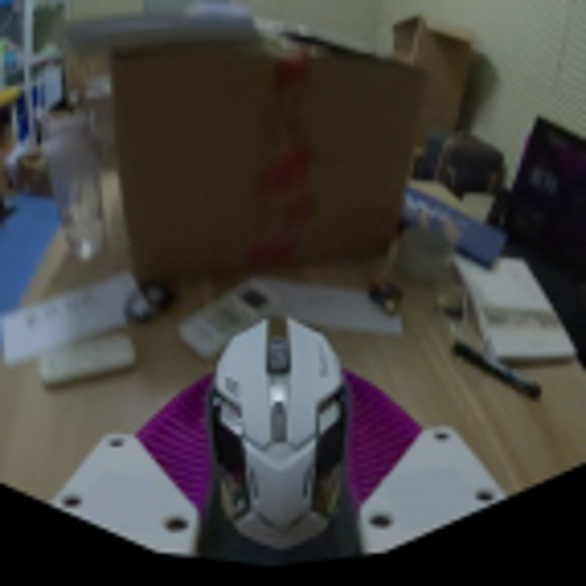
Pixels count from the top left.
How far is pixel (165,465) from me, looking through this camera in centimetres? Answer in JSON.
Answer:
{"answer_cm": 9}
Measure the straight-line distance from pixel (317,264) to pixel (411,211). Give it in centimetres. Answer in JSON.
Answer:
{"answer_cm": 27}
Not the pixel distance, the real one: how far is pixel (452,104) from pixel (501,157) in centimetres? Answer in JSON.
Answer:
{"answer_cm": 48}
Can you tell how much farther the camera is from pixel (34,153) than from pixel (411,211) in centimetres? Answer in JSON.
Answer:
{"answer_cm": 133}
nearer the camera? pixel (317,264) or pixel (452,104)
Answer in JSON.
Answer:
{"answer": "pixel (317,264)"}
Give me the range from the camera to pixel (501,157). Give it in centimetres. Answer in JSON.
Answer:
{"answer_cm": 166}
